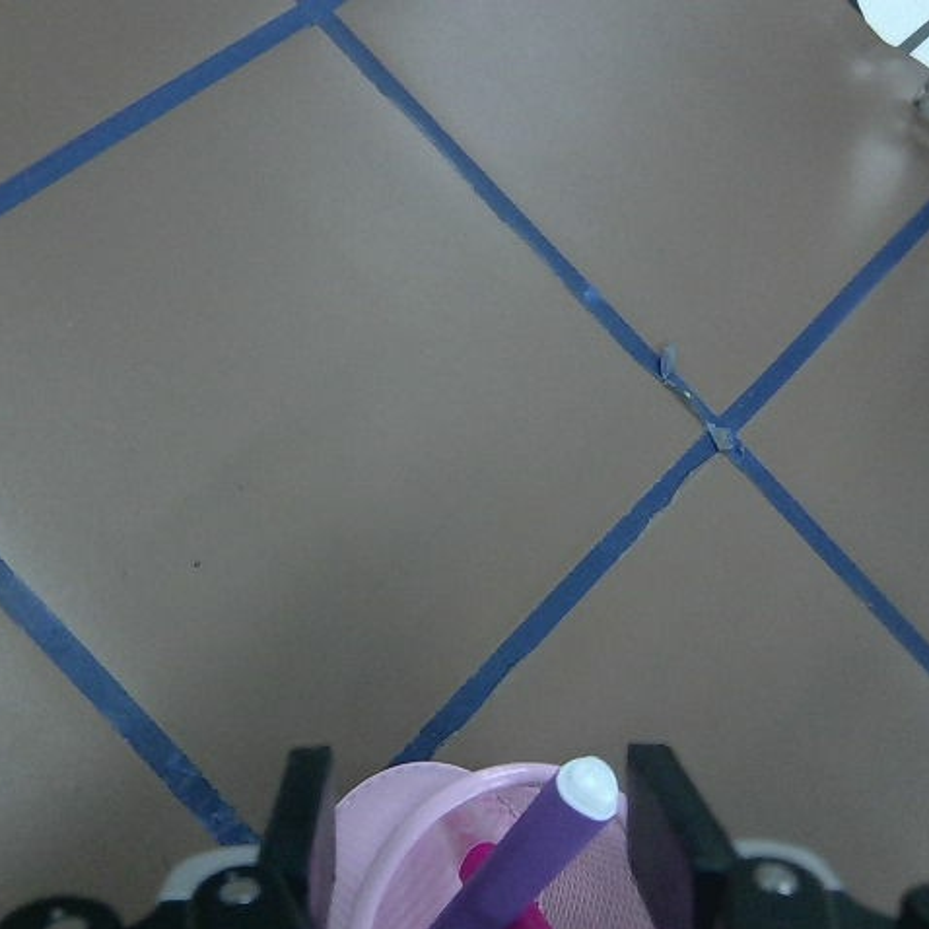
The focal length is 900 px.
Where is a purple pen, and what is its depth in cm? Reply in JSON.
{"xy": [580, 797], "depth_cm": 20.1}
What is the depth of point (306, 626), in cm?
31.1
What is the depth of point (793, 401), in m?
0.386
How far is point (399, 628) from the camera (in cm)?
31.9
